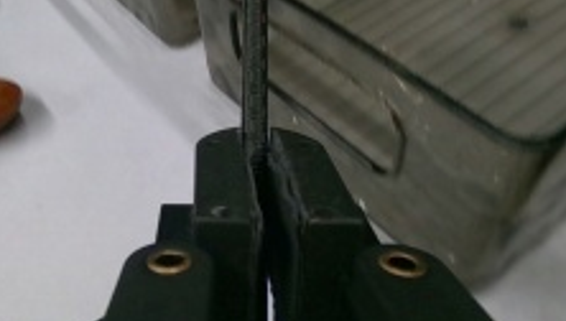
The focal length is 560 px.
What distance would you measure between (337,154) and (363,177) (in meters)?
0.01

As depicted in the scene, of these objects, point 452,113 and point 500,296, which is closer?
point 452,113

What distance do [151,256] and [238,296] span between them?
0.01 meters

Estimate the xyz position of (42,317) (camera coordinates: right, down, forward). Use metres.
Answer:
(-0.086, 0.056, 0.191)

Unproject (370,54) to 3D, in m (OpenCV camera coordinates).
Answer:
(0.023, -0.029, 0.154)

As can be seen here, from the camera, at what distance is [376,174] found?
188 mm

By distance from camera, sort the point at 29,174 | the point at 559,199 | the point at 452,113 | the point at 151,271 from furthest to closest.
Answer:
the point at 29,174 → the point at 559,199 → the point at 452,113 → the point at 151,271

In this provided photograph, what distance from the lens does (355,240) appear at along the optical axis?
0.07m

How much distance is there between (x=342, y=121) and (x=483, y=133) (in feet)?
0.18

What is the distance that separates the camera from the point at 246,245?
0.244 feet

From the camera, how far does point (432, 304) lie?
66 mm

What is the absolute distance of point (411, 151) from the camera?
0.540 ft

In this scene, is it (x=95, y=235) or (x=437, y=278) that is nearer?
(x=437, y=278)

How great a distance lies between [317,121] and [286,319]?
4.99 inches

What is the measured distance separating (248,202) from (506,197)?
93 mm

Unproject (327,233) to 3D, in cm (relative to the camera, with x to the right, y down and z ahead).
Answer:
(0.5, 0.9, 7.4)

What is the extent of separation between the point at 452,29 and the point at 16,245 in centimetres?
22.0

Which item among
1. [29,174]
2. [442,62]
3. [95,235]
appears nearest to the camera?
[95,235]

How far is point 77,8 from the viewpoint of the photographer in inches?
12.35

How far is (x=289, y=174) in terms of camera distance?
3.42 inches

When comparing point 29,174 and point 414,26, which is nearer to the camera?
point 29,174

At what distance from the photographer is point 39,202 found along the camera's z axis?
0.22m

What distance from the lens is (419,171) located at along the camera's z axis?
0.17m
